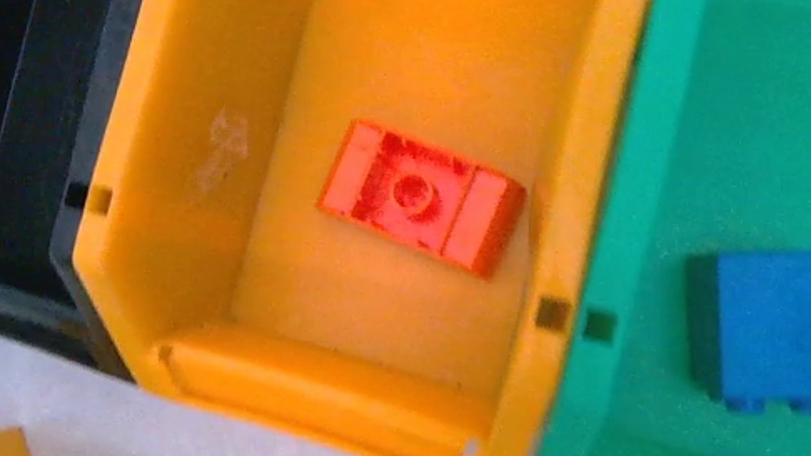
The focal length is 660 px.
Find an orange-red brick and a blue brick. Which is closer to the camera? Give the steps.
Orange-red brick: pixel (421, 196), depth ~ 20.6 cm
Blue brick: pixel (773, 324), depth ~ 16.9 cm
Compare the depths: 16.9 < 20.6
Answer: blue brick
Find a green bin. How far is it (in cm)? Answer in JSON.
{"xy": [718, 77], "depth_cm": 20.5}
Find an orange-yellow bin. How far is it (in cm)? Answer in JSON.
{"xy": [201, 194], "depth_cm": 19.7}
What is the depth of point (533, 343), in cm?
13.9
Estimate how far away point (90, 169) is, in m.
0.167
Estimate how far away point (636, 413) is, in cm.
20.4
